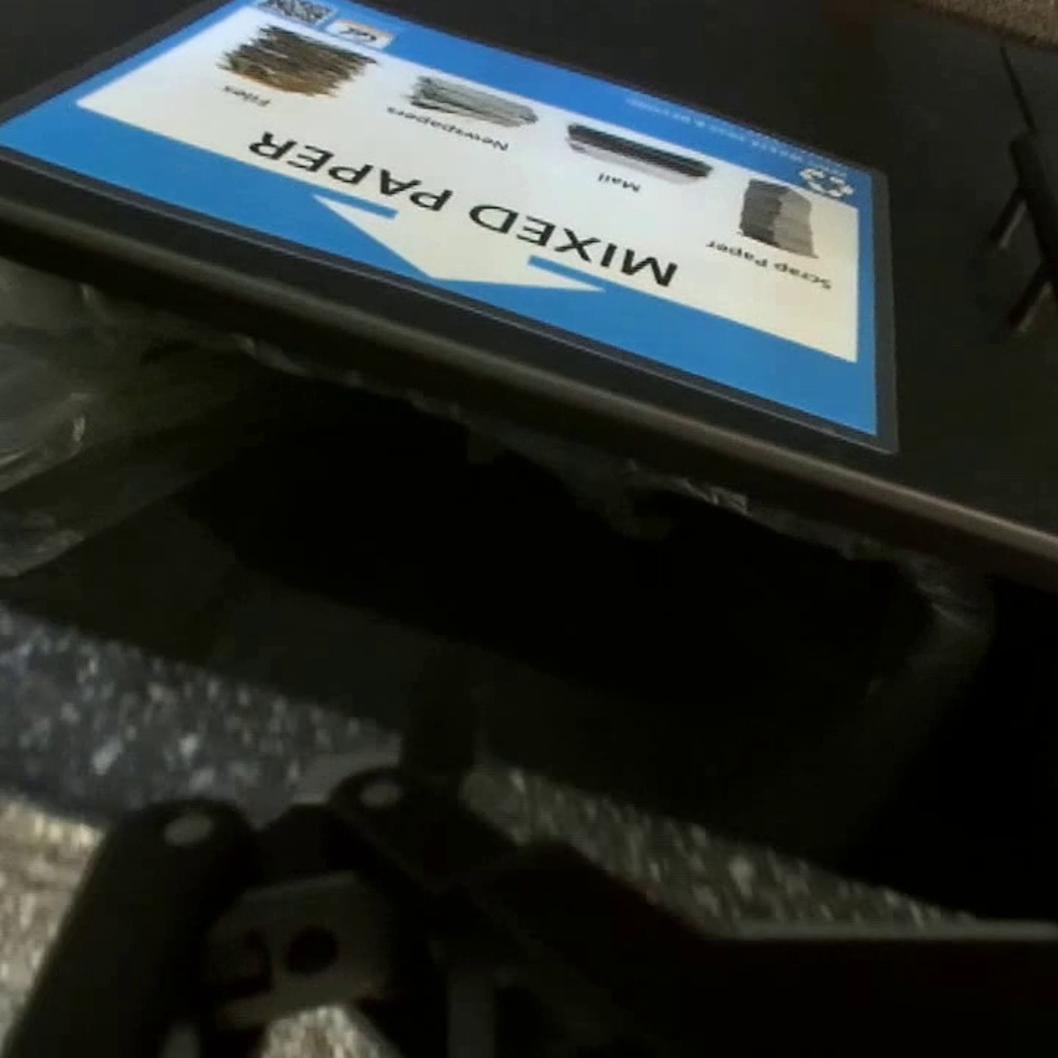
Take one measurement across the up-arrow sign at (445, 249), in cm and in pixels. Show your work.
Actual size ≈ 7.6 cm
Endpoints: (334, 212), (564, 289)
Size in pixels = sqrt((564 - 334)^2 + (289 - 212)^2) = 243 px
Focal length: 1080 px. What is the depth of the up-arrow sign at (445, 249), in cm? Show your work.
Depth = focal length * actual size / size in pixels = 1080 * 7.6 / 243 = 33.8 cm
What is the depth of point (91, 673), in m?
0.183
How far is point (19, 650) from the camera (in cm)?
18.4
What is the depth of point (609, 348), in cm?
31.6
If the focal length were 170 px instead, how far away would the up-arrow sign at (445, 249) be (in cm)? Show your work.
Depth = focal length * actual size / size in pixels = 170 * 7.6 / 243 = 5.3 cm
